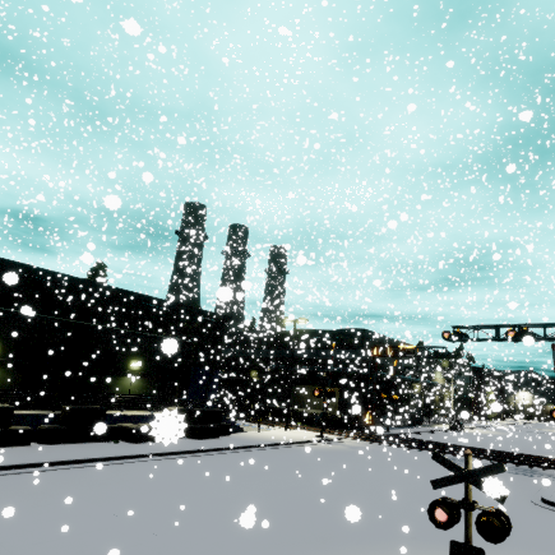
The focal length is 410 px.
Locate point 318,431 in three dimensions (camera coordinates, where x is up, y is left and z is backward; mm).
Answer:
(-13836, -3697, -35008)

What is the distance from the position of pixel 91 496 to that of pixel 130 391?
1391 centimetres

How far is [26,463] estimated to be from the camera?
15542 millimetres

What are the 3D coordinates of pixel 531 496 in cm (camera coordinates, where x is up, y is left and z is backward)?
(-1000, -1155, -1721)

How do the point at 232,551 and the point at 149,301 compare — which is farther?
the point at 149,301

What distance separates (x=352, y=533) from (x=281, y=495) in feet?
13.6

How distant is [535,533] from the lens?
39.5 feet

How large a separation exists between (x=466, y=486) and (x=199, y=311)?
119 ft

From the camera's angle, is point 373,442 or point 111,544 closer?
point 111,544

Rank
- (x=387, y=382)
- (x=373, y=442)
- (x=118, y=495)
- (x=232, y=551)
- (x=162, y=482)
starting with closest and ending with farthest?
(x=232, y=551)
(x=118, y=495)
(x=162, y=482)
(x=373, y=442)
(x=387, y=382)

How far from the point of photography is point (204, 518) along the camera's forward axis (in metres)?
11.4

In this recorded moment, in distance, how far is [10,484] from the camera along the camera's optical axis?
13.6 metres

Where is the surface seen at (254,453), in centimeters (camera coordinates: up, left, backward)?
(-1046, 130, -2329)

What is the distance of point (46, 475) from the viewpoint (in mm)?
15089

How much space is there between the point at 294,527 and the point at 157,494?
5.16 metres

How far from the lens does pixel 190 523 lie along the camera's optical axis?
10935 millimetres

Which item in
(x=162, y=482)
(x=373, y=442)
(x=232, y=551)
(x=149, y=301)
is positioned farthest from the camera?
(x=149, y=301)

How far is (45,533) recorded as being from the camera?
9.59m

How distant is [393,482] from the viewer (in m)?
18.1

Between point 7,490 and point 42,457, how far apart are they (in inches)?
168

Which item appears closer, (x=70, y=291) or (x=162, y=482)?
(x=162, y=482)

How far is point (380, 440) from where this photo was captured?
102 ft

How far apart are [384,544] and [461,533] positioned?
3045 mm
